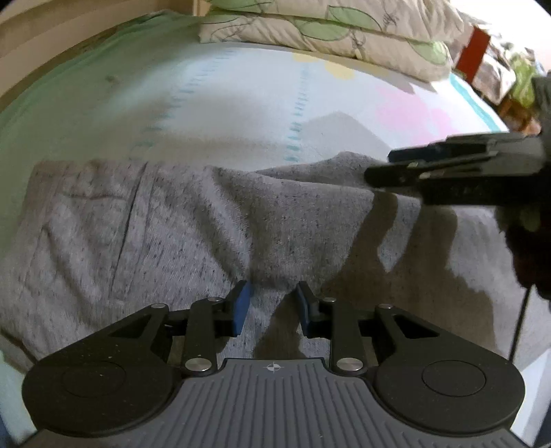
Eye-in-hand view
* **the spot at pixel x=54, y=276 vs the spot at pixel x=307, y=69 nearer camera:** The spot at pixel x=54, y=276
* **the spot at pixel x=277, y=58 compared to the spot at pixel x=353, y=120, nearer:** The spot at pixel x=353, y=120
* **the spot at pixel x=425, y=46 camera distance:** 16.7 inches
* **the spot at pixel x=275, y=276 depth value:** 5.9 inches
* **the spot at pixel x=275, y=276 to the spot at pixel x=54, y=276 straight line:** 5.5 inches
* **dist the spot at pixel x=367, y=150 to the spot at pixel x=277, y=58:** 11.8 inches
